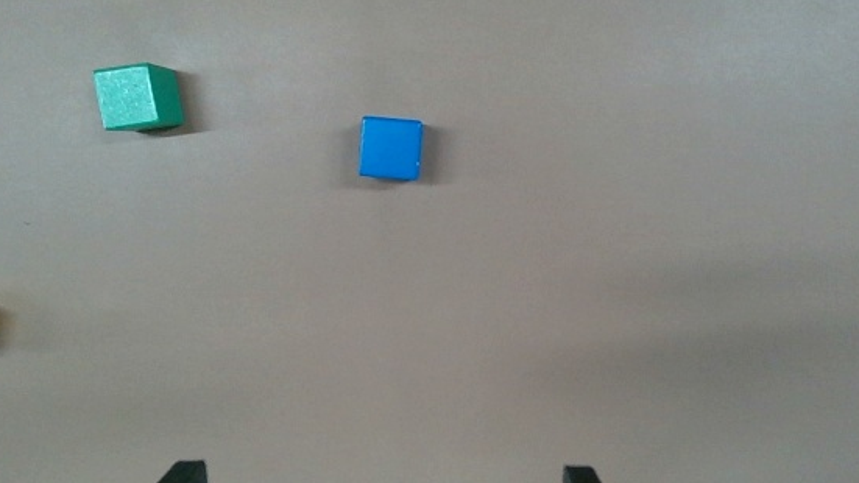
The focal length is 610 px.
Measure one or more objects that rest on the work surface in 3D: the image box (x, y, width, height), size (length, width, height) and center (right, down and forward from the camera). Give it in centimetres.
1. green cube: [94, 62, 90, 69]; [5.8, 5.4, 4.8]; [-24.8, -12.3, 52.9] cm

